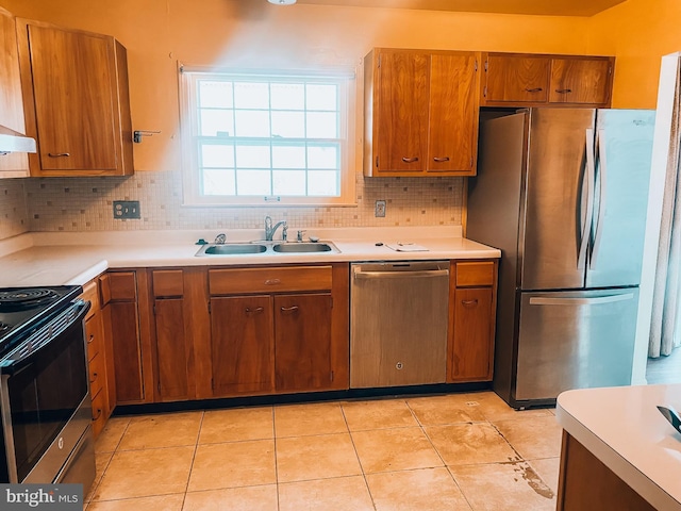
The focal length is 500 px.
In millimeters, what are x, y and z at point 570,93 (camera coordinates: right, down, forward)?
(1504, -1060, 3236)

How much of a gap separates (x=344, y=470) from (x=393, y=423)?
52cm

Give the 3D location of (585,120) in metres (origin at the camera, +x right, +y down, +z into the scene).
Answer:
(1.32, -0.73, 2.68)

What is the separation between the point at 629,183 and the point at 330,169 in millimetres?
1825

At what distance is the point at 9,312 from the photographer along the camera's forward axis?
1.75m

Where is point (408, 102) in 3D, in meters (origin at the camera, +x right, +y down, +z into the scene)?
(0.42, -0.94, 3.05)

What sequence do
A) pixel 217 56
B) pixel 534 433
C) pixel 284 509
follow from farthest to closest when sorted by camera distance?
pixel 217 56
pixel 534 433
pixel 284 509

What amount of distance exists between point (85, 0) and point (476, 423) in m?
3.37

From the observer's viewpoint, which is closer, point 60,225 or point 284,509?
point 284,509

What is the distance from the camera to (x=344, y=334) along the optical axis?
2.93 metres

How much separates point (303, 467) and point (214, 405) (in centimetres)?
83

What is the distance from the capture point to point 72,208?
3158mm

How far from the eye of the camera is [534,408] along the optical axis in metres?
2.93

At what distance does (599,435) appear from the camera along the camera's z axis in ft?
3.07

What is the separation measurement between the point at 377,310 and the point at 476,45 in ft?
6.38

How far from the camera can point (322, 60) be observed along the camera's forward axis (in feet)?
10.6

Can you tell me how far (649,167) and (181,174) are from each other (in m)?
2.81

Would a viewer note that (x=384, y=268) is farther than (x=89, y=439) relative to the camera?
Yes

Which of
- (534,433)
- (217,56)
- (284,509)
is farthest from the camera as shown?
(217,56)

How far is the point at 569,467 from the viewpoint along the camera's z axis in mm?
1079

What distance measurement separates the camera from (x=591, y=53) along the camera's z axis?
3443 mm

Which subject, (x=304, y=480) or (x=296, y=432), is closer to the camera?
(x=304, y=480)

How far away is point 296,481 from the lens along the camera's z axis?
7.30ft
